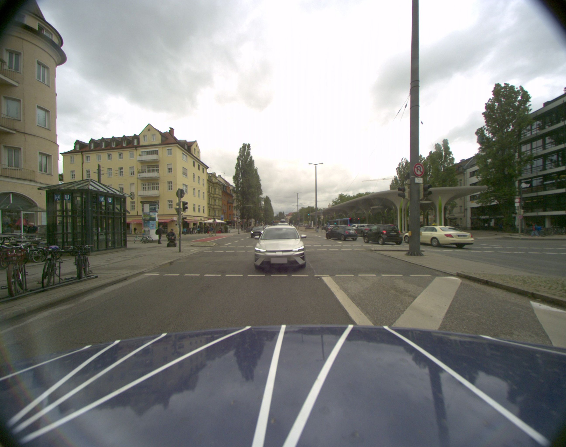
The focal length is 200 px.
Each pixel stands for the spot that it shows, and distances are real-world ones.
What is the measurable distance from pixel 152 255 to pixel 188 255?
7.13 ft

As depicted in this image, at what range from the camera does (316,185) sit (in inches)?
1663

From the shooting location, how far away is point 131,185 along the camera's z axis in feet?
133

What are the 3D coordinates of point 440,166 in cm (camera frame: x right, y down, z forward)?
(4327, -1638, 5515)

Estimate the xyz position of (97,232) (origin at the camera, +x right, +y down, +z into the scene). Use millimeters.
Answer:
(-10037, 375, 10665)

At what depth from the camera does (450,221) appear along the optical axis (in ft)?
200

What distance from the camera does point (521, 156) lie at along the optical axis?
1358 inches

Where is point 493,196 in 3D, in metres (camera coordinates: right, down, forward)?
(40.10, -5.59, 38.01)

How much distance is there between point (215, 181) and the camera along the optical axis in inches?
2389

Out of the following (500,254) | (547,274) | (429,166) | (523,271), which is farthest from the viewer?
(429,166)

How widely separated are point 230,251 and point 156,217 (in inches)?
464

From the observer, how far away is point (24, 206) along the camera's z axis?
15.3 m

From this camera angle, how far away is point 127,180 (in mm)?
40678

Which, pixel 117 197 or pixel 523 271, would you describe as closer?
pixel 523 271

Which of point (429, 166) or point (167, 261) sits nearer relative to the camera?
point (167, 261)

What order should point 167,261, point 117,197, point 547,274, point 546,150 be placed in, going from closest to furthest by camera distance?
point 547,274, point 167,261, point 117,197, point 546,150

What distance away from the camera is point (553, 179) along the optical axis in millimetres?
35142

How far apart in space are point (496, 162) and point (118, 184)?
72990 millimetres

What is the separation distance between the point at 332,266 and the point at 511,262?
7.52 metres

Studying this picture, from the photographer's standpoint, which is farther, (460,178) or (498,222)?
(460,178)

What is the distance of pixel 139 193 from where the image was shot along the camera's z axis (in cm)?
3937

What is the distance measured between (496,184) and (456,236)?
41.8 m

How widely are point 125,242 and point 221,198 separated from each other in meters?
51.9
